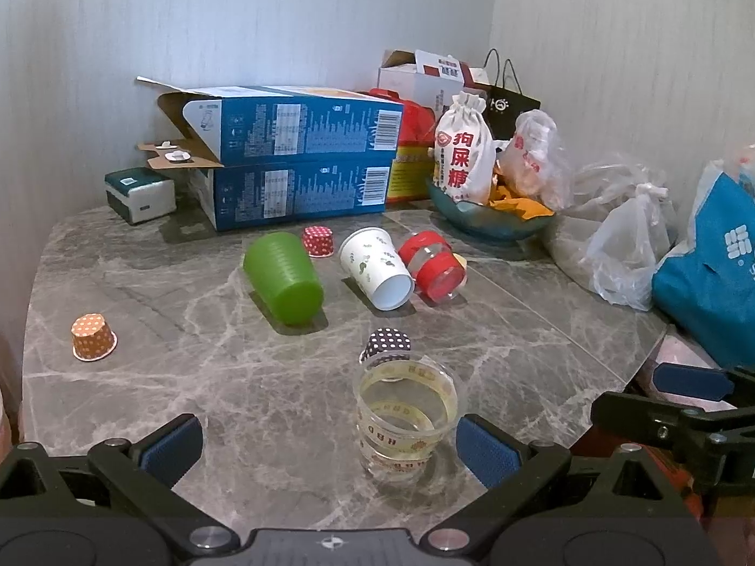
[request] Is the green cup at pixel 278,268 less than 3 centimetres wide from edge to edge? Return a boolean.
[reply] False
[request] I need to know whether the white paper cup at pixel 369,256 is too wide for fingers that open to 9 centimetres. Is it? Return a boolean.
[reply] False
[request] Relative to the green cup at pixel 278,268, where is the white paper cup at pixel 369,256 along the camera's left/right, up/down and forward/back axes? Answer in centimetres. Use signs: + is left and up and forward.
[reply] -9.4, 1.9, 4.3
